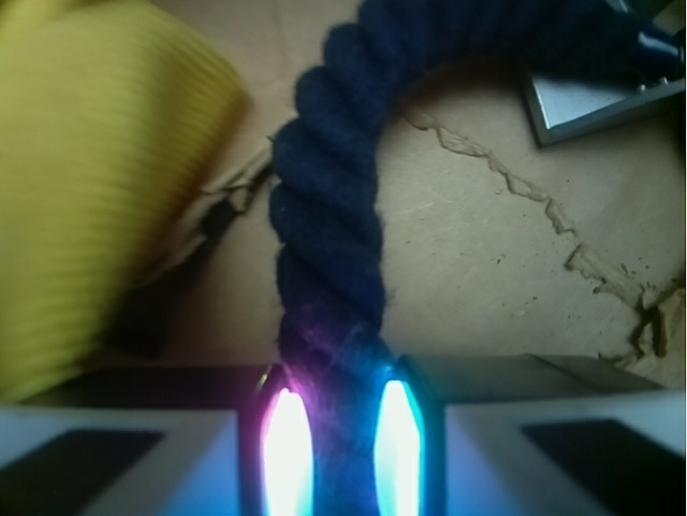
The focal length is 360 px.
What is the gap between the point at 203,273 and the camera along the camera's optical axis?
99mm

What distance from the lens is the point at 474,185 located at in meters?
0.10

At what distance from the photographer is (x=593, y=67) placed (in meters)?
0.08

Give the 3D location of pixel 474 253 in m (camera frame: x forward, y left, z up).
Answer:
(0.096, -0.041, 0.003)

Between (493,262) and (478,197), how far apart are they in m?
0.02

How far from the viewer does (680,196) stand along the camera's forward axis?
0.09m

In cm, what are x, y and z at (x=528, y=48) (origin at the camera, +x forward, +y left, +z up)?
(8.2, -5.0, 5.3)

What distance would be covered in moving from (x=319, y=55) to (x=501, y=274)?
3.20 inches

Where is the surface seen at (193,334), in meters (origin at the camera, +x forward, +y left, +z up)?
(0.098, 0.037, -0.020)

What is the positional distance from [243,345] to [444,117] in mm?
85

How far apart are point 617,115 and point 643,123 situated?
17 millimetres

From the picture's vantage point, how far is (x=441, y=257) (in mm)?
97

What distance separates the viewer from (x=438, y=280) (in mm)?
97

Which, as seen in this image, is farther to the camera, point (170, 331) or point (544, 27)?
point (170, 331)

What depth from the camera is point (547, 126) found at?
8.7cm

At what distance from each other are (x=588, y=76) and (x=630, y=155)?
0.02m

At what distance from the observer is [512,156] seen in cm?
9.4

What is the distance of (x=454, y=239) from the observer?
0.318ft

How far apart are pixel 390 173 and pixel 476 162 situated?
0.077ft
